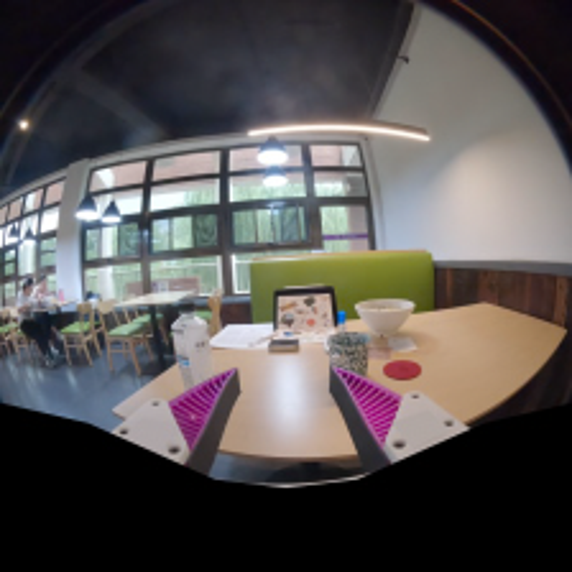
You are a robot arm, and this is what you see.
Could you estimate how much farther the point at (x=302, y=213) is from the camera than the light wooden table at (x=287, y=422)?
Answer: Just about 3.087 m.
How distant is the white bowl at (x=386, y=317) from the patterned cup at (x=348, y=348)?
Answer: roughly 0.281 m
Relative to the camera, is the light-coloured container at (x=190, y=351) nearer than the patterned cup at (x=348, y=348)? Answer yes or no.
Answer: yes
